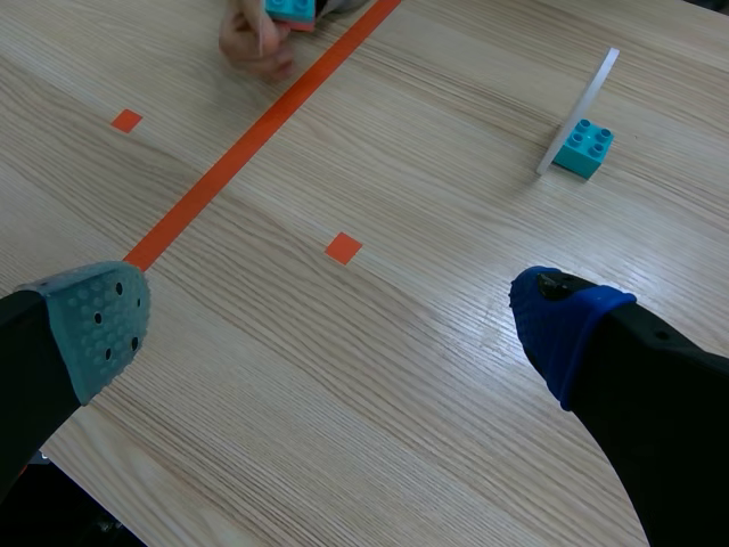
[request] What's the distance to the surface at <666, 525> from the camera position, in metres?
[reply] I'd estimate 0.069 metres.
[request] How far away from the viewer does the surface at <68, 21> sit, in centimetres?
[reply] 42.2 centimetres.
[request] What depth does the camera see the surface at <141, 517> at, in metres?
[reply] The camera is 0.247 metres from the surface at <141, 517>.
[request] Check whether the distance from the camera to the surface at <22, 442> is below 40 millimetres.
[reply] no
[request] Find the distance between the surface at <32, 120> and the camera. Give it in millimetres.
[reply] The camera is 370 millimetres from the surface at <32, 120>.
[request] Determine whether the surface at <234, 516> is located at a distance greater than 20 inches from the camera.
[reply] no
